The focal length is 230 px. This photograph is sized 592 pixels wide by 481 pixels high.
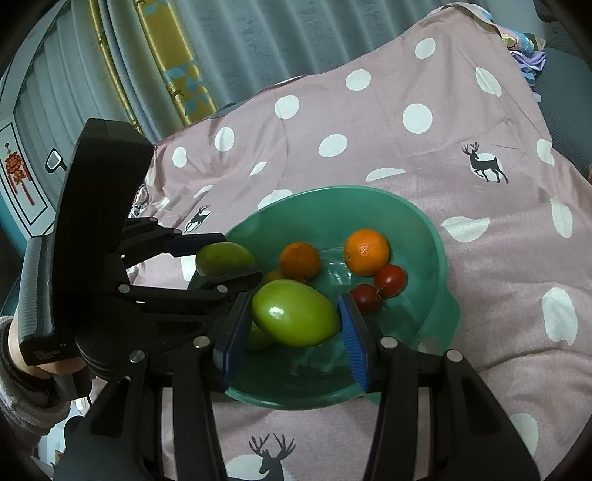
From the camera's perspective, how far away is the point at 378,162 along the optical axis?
387 millimetres

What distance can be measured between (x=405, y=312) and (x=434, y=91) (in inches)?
17.52

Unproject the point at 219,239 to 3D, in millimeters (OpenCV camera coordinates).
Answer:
(-69, -3, 192)

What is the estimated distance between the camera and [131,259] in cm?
13.1

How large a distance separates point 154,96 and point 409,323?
1337mm

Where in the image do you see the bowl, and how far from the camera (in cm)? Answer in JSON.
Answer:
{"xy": [425, 229], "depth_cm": 14.5}

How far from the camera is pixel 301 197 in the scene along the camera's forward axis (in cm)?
24.2

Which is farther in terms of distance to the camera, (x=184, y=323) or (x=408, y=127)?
(x=408, y=127)

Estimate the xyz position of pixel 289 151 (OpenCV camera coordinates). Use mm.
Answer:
(-19, -221, 525)

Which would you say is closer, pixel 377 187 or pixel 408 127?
pixel 377 187

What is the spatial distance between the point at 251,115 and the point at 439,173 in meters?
0.493

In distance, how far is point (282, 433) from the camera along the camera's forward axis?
128 mm

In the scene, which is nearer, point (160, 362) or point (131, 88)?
point (160, 362)

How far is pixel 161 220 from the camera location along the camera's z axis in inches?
22.42

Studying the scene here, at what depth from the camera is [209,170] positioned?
637 millimetres

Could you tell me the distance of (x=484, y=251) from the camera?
18.2cm

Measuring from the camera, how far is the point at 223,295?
131 millimetres

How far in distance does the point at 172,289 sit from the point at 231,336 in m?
0.058
